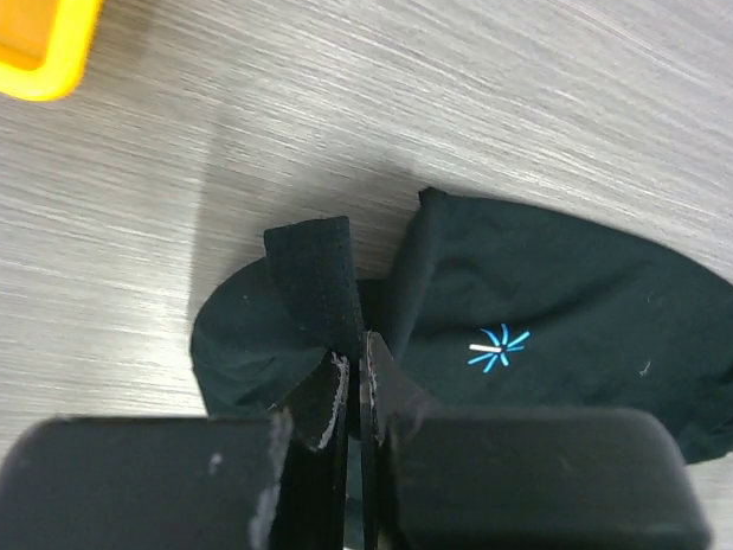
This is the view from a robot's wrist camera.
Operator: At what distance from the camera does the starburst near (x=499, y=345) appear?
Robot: 37.4cm
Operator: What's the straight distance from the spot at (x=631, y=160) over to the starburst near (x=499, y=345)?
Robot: 18.7cm
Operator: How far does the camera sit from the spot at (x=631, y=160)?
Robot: 37.7cm
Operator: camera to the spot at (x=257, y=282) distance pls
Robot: 29.9cm
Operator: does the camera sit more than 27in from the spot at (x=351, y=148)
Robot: No
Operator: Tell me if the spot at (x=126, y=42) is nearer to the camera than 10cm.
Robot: No
